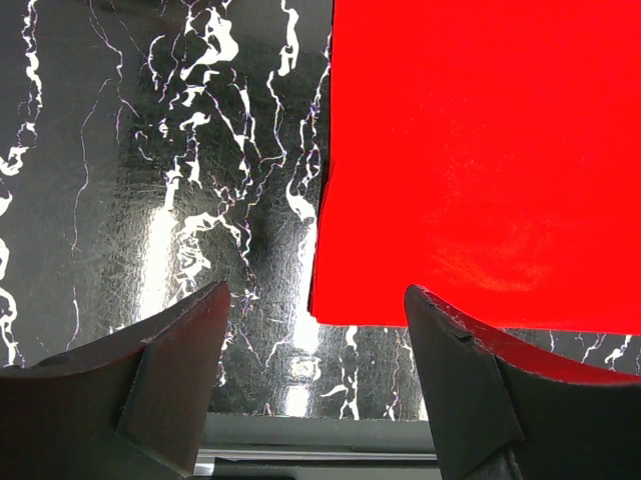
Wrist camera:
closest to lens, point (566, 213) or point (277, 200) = point (277, 200)
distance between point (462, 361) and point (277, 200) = 24 cm
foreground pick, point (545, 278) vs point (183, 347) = point (183, 347)
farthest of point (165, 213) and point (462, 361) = point (165, 213)
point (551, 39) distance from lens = 35 cm
